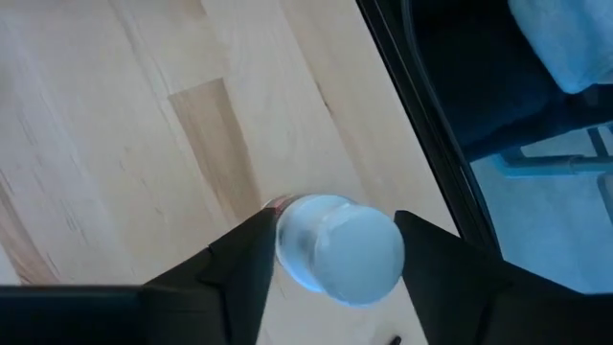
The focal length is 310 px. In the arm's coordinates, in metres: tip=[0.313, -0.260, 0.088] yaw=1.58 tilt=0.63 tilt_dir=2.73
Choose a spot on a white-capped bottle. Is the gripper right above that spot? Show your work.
White-capped bottle: pixel (340, 248)
Where the gripper would land: (337, 229)
Offset right in the picture ≈ -0.009 m
Offset up in the picture ≈ -0.006 m
Picture right, in the arm's axes = (cos(yaw), sin(yaw)) = (cos(1.58), sin(1.58)) = (-0.009, 1.000)
Picture up, in the arm's axes = (-sin(yaw), cos(yaw)) = (-1.000, -0.009)
Move = offset right × picture right + offset up × picture up = -0.009 × (-0.009, 1.000) + (-0.006) × (-1.000, -0.009) = (0.006, -0.009) m
New position = tip + move = (0.313, -0.260) + (0.006, -0.009) = (0.319, -0.269) m
Distance to move = √(0.006² + (-0.009)²) = 0.011 m
Lined up (within 0.02 m)? 0.011 < 0.02, so yes
